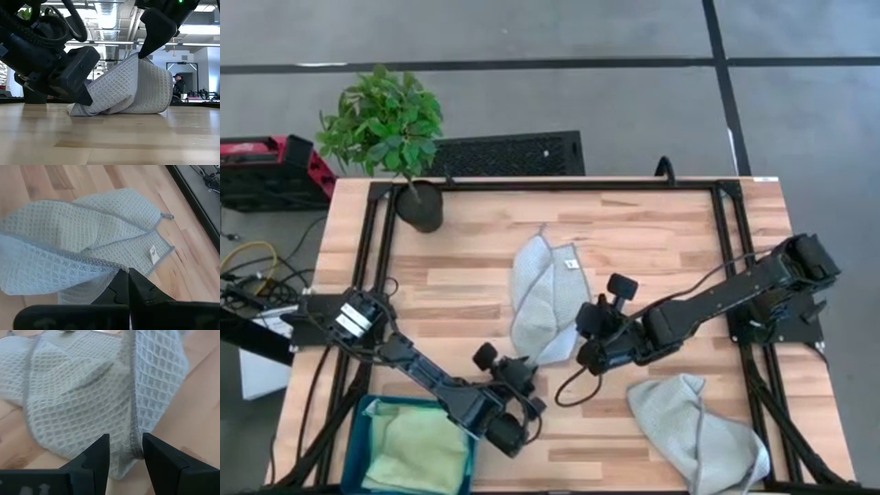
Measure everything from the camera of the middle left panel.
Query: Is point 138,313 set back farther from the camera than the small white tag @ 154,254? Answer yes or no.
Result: No
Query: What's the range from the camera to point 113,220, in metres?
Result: 0.271 m
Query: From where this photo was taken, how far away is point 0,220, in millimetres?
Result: 213 mm
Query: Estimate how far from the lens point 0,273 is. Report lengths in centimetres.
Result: 15.8 cm
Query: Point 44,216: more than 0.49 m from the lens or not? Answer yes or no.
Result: No
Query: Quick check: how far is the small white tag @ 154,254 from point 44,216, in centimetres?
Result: 21.2 cm
